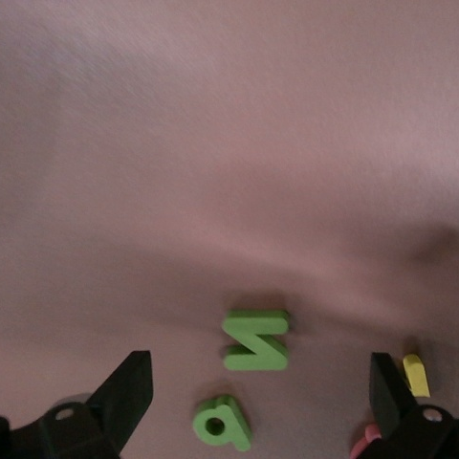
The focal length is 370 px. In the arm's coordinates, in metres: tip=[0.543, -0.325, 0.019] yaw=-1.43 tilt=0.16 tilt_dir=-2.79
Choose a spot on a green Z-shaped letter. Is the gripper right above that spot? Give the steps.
Green Z-shaped letter: at (260, 353)
Going straight down, the gripper lands at: (261, 349)
Offset right in the image ~ 0.000 m
Offset up in the image ~ -0.002 m
Image right, in the arm's axes = (cos(yaw), sin(yaw)) = (cos(-1.43), sin(-1.43)) = (0.140, -0.990)
Image up, in the arm's axes = (-sin(yaw), cos(yaw)) = (0.990, 0.140)
Move = offset right * image right + offset up * image up = 0.000 * (0.140, -0.990) + (-0.002) * (0.990, 0.140) = (-0.002, 0.000) m
New position = tip + move = (0.543, -0.325) + (-0.002, 0.000) = (0.541, -0.325) m
Distance to move = sqrt((-0.002)**2 + 0.000**2) = 0.002 m
Lined up (within 0.02 m)? 0.002 < 0.02, so yes
